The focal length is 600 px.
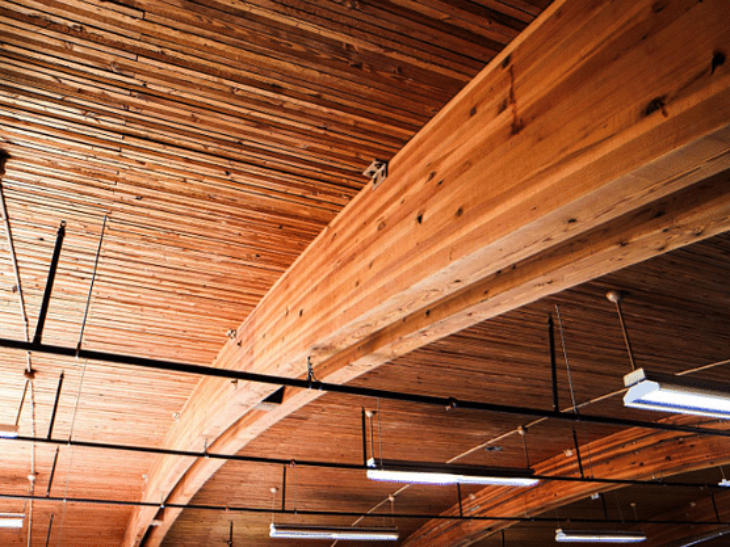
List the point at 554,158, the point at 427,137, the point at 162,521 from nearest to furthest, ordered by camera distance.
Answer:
the point at 554,158, the point at 427,137, the point at 162,521

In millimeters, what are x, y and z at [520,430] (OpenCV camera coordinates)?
(2445, 2475, 9411)

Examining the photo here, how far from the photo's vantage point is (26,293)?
6.14 metres

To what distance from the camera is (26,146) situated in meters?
4.24

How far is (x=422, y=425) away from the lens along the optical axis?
29.9 ft

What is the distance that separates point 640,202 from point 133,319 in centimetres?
556

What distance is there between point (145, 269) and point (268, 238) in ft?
4.43

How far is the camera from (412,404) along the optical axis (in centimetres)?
825

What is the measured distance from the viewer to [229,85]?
371 centimetres

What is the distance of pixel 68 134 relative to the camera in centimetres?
413

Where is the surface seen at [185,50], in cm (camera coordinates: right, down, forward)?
(-103, -129, 349)

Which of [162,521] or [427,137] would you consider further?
[162,521]

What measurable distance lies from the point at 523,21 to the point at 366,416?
6491 millimetres

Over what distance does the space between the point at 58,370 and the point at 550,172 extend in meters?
7.08

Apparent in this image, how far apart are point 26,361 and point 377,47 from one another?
6.26 meters

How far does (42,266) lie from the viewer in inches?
225

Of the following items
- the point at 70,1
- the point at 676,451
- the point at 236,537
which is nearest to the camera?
the point at 70,1

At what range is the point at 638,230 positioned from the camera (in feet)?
9.93

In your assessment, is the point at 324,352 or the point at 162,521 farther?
the point at 162,521

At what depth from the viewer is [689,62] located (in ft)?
7.11

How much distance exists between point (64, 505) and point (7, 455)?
1678 millimetres

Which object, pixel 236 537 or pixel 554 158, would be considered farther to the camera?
pixel 236 537

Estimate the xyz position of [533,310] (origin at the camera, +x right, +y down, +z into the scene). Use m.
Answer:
(1.65, 0.36, 5.86)
